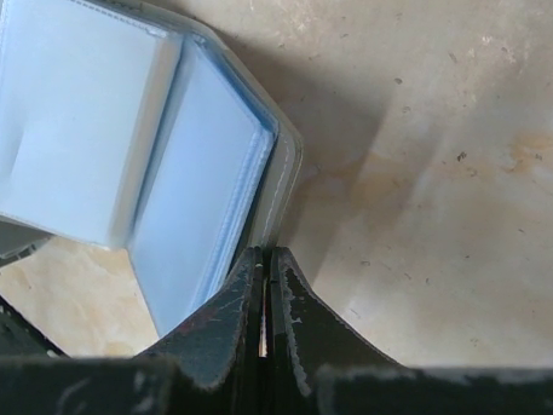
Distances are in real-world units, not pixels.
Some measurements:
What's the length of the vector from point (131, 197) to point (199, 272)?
Going straight from point (131, 197) to point (199, 272) covers 4.7 centimetres.
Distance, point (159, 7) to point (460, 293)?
The vector from point (159, 7) to point (460, 293) has a length of 14.0 centimetres.
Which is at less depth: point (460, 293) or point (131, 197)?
In this photo, of point (460, 293) and point (131, 197), the one closer to the camera is point (460, 293).
